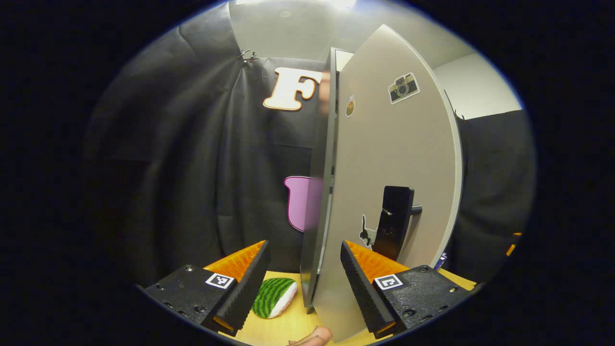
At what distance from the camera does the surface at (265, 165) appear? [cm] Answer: 63.1 cm
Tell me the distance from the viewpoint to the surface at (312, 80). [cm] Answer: 61.3 cm
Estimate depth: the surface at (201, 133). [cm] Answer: 43.1 cm
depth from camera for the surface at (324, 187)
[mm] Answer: 305 mm
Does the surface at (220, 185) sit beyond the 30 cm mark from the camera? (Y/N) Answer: Y
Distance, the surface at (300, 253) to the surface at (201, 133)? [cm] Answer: 73.1 cm
